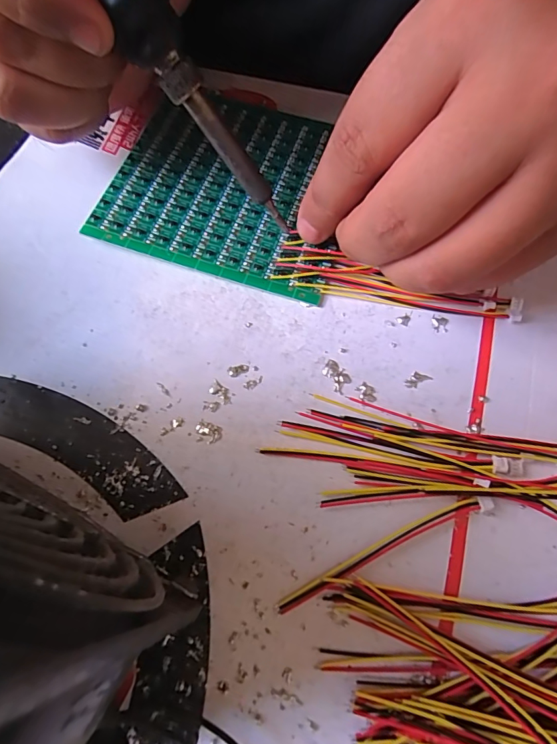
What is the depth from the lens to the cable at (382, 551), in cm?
12.9
